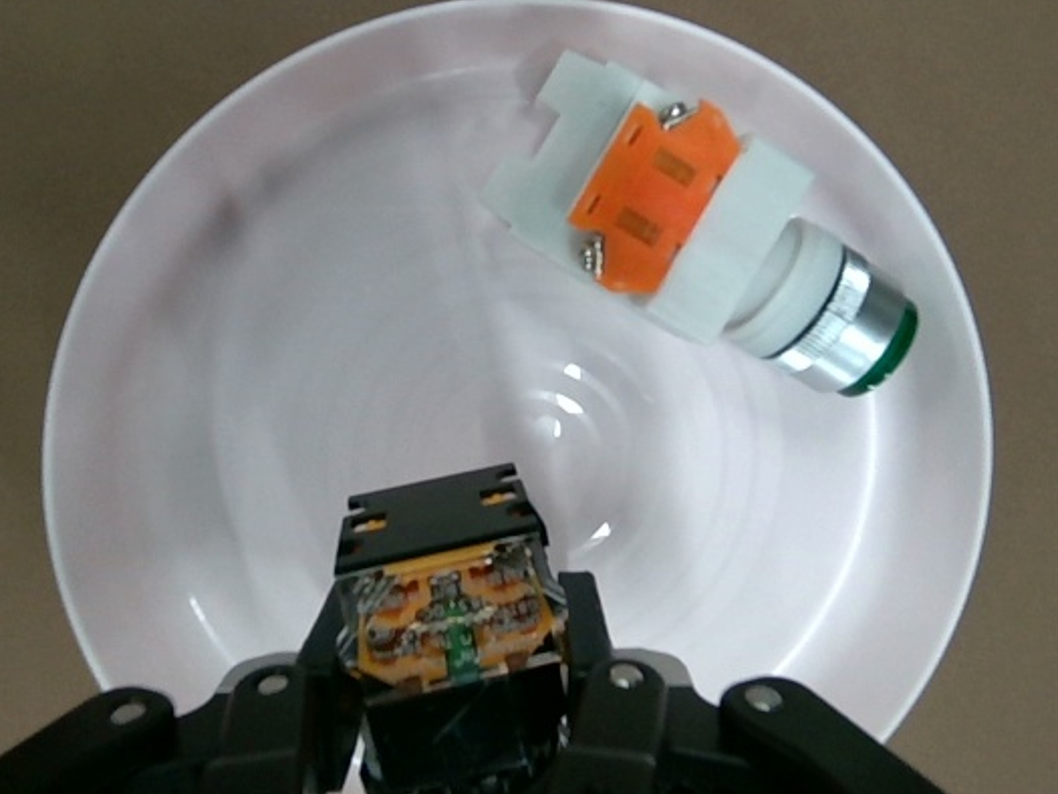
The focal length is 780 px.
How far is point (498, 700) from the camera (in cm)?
12.2
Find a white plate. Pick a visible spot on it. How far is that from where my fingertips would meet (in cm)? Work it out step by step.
Where the fingertips would meet: pixel (465, 613), depth ≈ 16.4 cm
White plate: pixel (307, 325), depth ≈ 15.9 cm
Ahead = object depth - fingertip depth = 15.9 - 16.4 = -0.5 cm
Right of the fingertips ≈ -3.2 cm
Down from the fingertips ≈ -6.1 cm
Distance = sqrt(ahead^2 + right^2 + down^2) = sqrt((-0.5)^2 + (-3.2)^2 + (-6.1)^2) = 6.9 cm
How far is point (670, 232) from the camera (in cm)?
13.6
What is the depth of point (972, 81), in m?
0.167
